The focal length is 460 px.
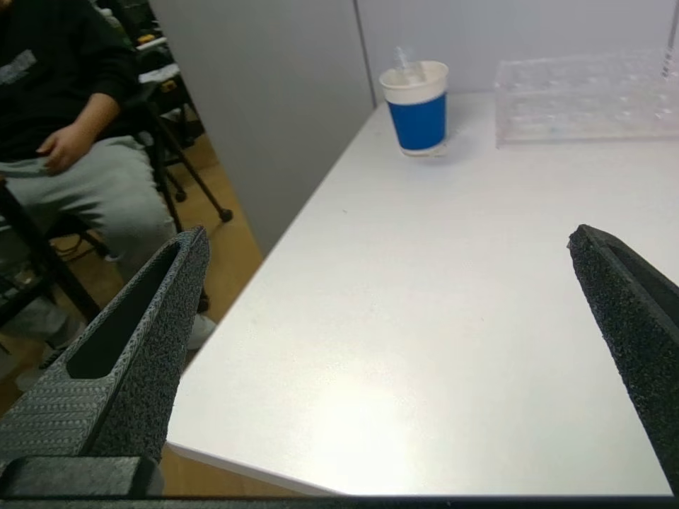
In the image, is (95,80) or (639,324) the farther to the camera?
(95,80)

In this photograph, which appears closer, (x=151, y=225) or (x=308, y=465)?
(x=308, y=465)

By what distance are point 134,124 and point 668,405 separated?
1593 mm

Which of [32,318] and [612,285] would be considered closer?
[612,285]

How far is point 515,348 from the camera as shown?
1.031 feet

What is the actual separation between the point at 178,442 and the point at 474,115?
0.525m

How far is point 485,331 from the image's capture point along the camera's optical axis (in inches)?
13.09

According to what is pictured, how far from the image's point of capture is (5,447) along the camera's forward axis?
2.57 inches

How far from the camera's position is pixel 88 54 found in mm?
1255

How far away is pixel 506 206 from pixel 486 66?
0.318 m

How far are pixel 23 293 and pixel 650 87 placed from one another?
4.164 ft

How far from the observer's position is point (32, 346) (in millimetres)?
1772

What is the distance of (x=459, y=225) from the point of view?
1.431 ft

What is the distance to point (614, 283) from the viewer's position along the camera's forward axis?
0.331ft

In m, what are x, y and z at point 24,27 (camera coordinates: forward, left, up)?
(1.170, 0.798, 0.577)

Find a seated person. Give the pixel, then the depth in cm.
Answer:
(42, 134), 126.8 cm

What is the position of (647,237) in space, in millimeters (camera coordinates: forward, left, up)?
(363, -253, 14)

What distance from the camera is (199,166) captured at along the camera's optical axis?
8.615 feet
